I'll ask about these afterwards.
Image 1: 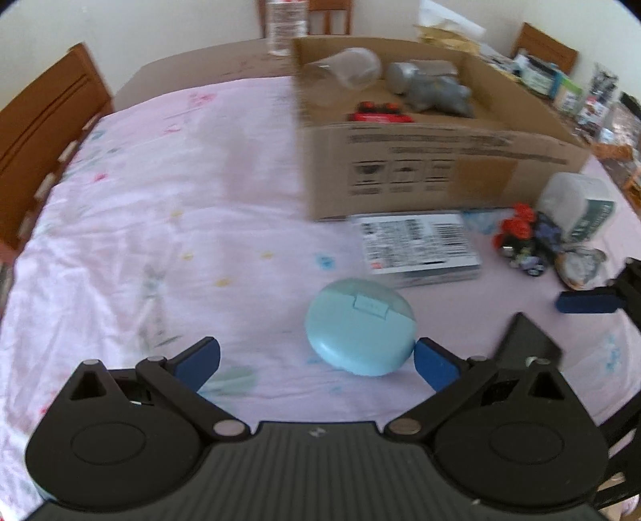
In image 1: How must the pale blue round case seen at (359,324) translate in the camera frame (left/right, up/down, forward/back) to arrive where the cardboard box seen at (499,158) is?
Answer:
right by 10.5 centimetres; up by 10.1 centimetres; forward by 3.2 centimetres
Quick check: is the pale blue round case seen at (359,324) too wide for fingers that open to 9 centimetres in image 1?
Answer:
no
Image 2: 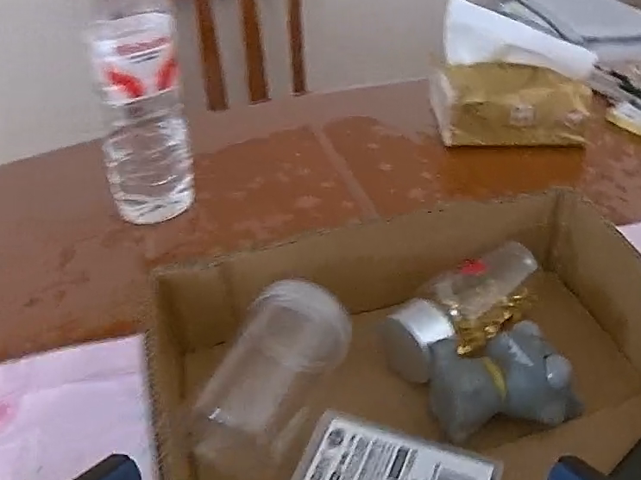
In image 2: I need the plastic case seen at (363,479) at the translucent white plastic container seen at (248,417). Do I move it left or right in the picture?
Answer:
left
